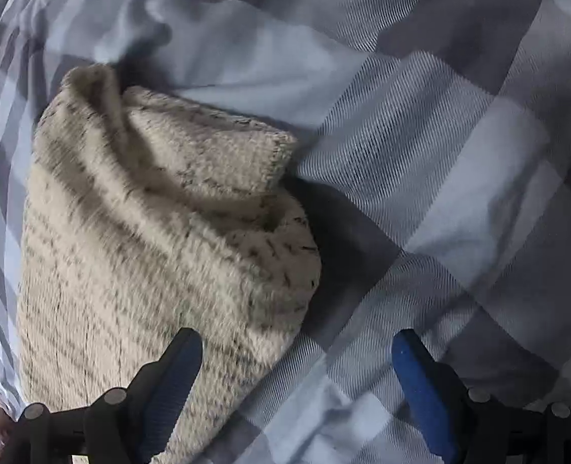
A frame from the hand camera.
Is the point at (106, 211) less than 0.05 m out from the lens? True or false?
False

Tell me how far it is between the point at (106, 211) and the point at (76, 297). (Unit: metres) Just the number.
0.063

Looking at this photo, what's the depth of the point at (213, 388)? (Unit: metres) Just the number.
0.139

Tell me if the point at (225, 378) is beyond 0.2 m from the camera. True or false?
False

